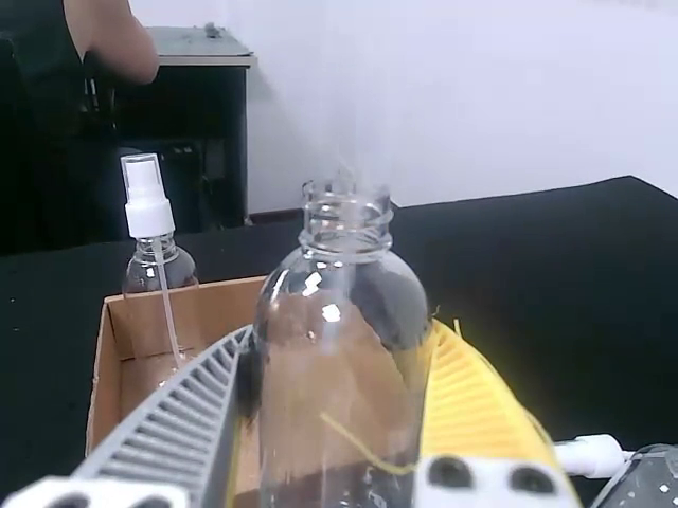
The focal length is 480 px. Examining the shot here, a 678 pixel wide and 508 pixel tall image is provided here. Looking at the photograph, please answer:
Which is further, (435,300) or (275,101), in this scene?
(275,101)

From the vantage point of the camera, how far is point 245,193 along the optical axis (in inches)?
70.13

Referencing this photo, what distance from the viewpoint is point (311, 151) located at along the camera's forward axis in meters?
1.781

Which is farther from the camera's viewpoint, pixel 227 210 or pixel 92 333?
pixel 227 210

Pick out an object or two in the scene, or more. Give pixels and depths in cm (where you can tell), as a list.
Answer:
- box [106, 349]: 29.1 cm
- upright clear bottle [334, 349]

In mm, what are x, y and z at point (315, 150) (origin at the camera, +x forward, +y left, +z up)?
(1775, 42, 355)

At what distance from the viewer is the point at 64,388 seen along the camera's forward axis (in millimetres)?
312

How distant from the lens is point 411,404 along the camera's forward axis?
0.105 metres

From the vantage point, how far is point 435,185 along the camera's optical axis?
1133 mm

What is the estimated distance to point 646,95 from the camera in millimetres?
650

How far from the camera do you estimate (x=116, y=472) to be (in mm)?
78

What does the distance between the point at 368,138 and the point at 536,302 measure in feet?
3.369

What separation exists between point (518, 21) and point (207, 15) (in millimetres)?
1141

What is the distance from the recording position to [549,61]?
0.786 m

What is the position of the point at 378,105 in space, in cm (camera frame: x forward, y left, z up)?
(131.5, -14.2, 38.7)

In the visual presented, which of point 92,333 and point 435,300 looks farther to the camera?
point 435,300

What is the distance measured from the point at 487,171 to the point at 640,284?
0.507m

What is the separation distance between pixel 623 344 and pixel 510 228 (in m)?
0.206
